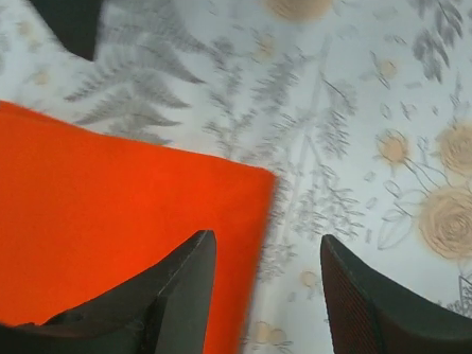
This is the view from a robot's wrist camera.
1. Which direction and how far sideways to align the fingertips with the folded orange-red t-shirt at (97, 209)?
101 millimetres left
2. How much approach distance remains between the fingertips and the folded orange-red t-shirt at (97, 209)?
68 millimetres
